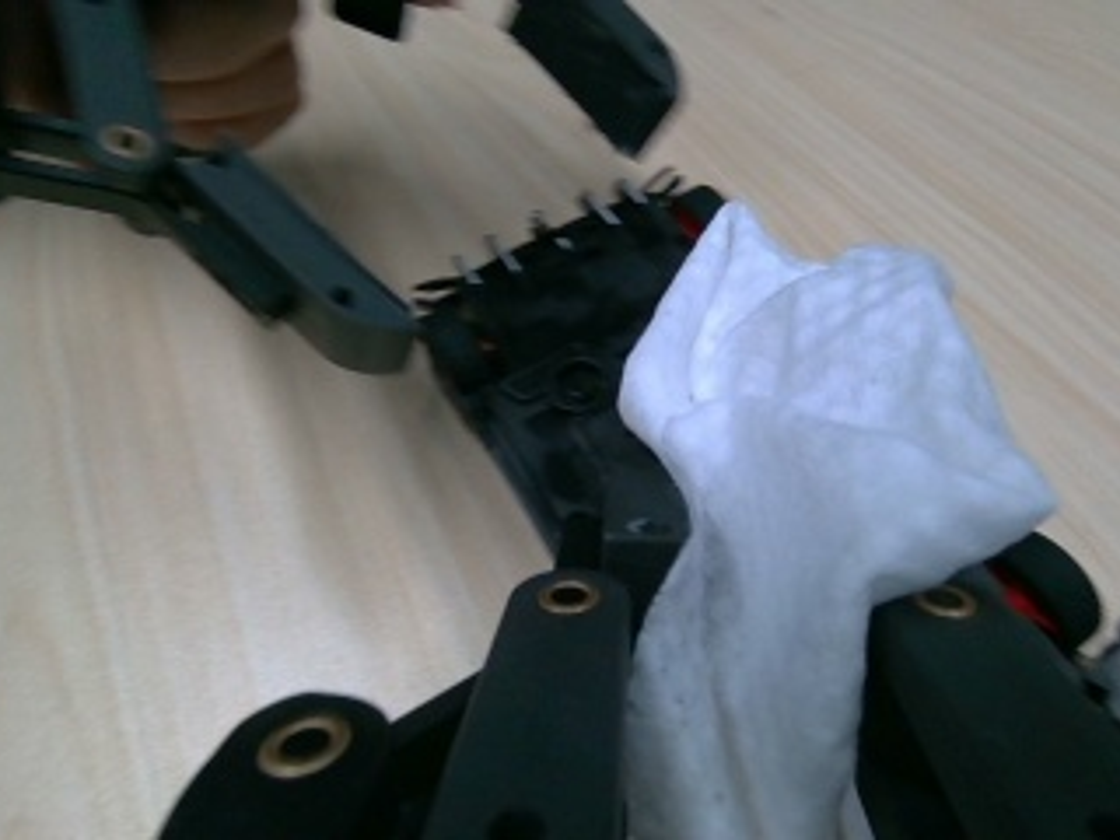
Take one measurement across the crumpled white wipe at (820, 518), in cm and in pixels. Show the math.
True size ≈ 3.4 cm
Edges: (689, 521), (1043, 515)
Apparent size = √((1043 − 689)² + (521 − 515)²) = 354 px
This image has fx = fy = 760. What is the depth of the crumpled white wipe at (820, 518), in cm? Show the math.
Distance from the camera = focal length × true size ÷ apparent size = 760 × 3.4 ÷ 354 = 7.3 cm
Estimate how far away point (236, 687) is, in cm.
13.4
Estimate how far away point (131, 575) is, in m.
0.147
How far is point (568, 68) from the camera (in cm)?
16.0
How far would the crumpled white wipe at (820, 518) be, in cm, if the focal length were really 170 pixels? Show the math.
Distance from the camera = focal length × true size ÷ apparent size = 170 × 3.4 ÷ 354 = 1.6 cm
